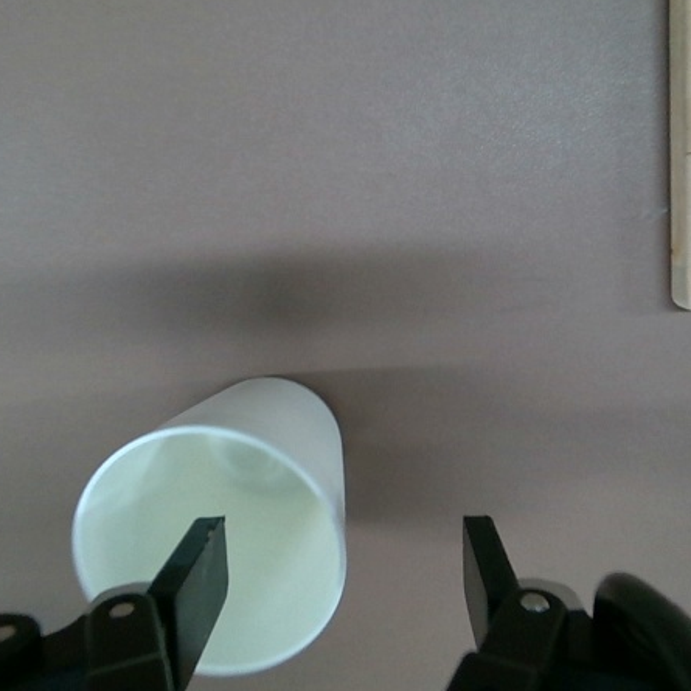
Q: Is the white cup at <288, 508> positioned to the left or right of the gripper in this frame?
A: Left
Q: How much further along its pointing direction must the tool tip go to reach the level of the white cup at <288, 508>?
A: ~66 mm
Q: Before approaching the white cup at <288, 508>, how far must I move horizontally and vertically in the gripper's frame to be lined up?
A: 24 mm left and 20 mm down
